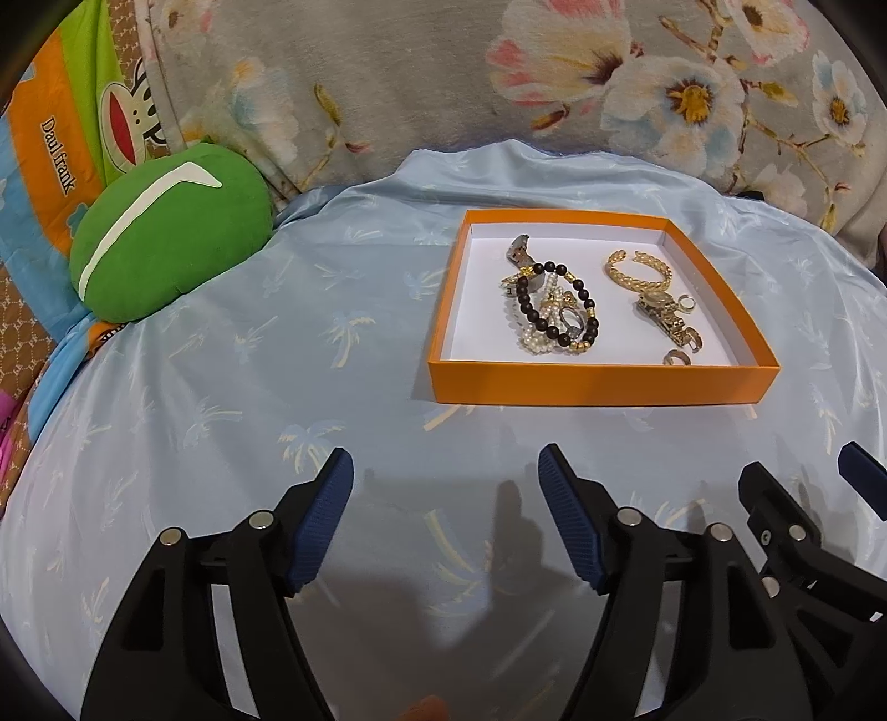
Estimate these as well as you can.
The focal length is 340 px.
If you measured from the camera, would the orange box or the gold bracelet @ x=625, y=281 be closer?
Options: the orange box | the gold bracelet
the orange box
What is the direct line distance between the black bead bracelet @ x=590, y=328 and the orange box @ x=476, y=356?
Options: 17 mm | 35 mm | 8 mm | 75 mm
75 mm
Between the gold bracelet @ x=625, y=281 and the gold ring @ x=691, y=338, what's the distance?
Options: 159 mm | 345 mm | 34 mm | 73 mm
73 mm
